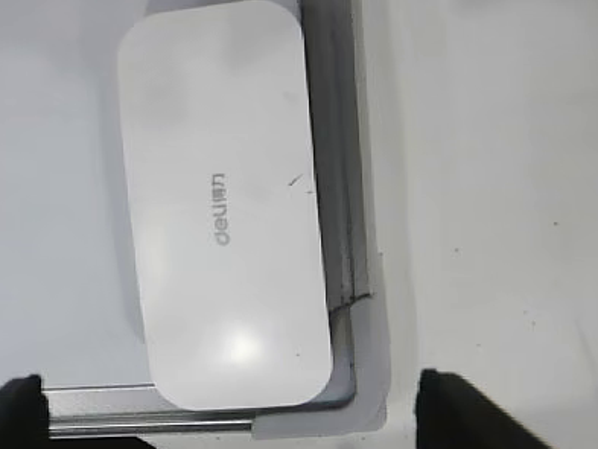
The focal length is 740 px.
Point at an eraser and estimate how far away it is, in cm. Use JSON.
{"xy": [227, 204], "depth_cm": 23.5}
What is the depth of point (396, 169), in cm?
26.8
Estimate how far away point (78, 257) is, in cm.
28.0
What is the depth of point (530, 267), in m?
0.265
